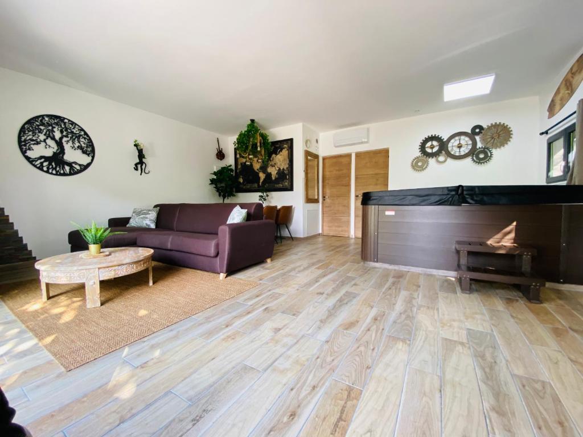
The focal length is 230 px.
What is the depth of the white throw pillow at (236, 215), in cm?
301.2
